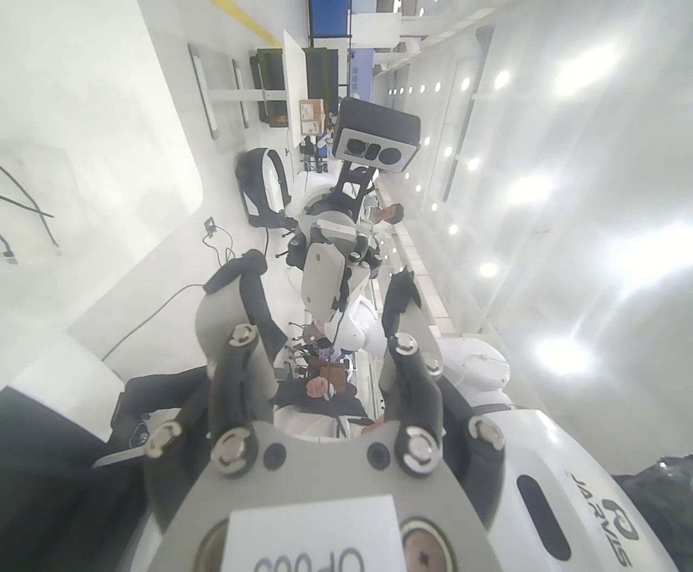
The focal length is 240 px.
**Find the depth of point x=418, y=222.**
approximately 6.61 meters

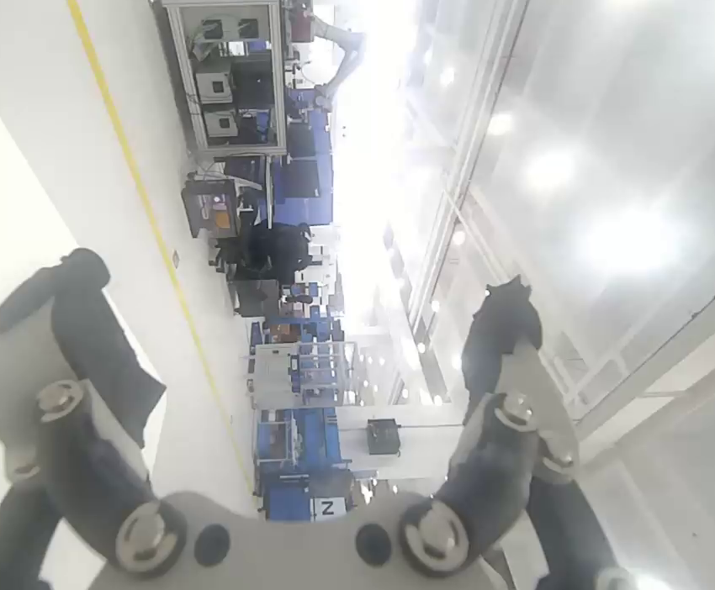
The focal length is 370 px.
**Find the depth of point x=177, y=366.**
approximately 2.80 meters

